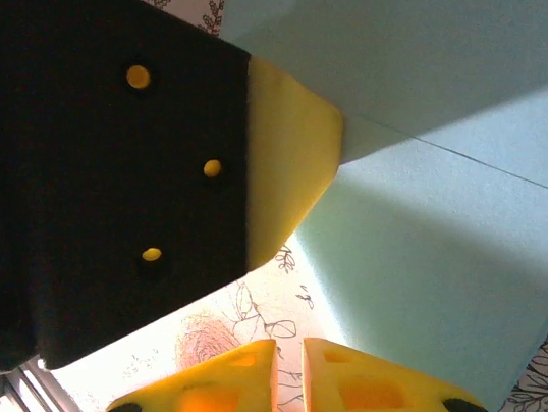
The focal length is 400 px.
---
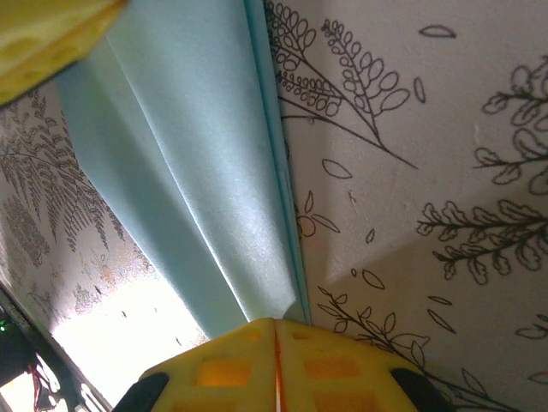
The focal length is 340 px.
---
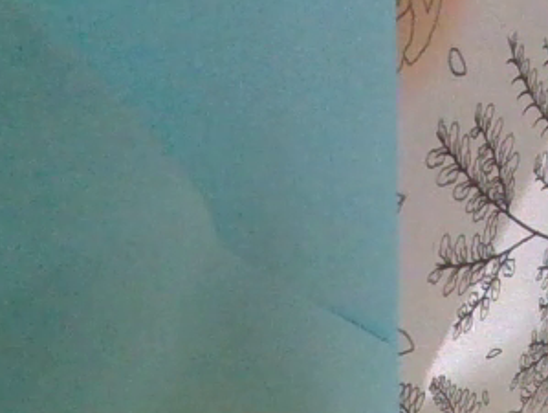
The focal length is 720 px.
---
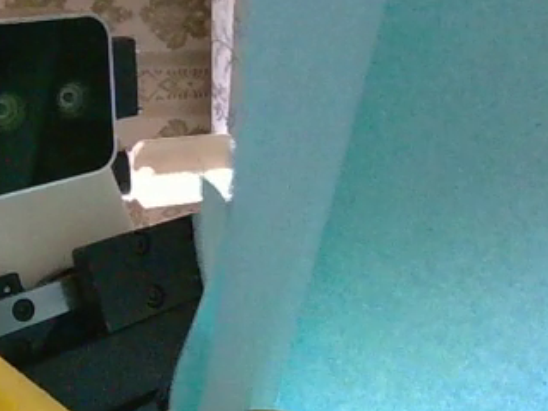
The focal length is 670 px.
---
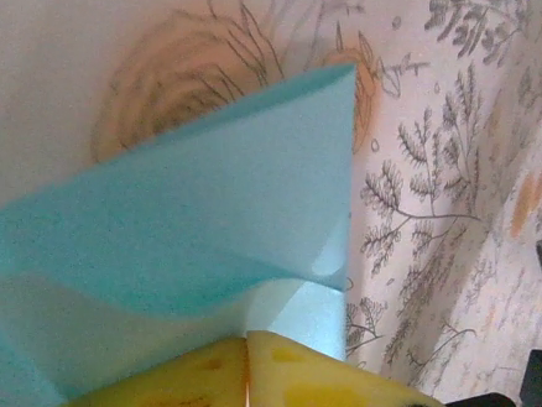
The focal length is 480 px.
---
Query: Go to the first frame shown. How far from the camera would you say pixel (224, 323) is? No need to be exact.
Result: 14 centimetres
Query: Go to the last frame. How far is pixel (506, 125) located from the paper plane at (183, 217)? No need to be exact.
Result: 19 centimetres
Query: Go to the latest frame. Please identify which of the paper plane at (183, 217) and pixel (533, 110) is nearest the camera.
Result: the paper plane at (183, 217)
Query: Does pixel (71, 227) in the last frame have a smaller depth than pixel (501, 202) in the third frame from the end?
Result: yes
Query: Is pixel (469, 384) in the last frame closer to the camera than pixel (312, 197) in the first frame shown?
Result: no
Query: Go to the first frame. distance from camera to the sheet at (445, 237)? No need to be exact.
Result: 9 centimetres
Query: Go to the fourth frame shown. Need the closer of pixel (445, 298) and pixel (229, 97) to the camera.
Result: pixel (445, 298)
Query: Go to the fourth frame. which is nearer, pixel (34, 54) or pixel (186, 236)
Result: pixel (34, 54)
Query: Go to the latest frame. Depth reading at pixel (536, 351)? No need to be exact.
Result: 19 centimetres
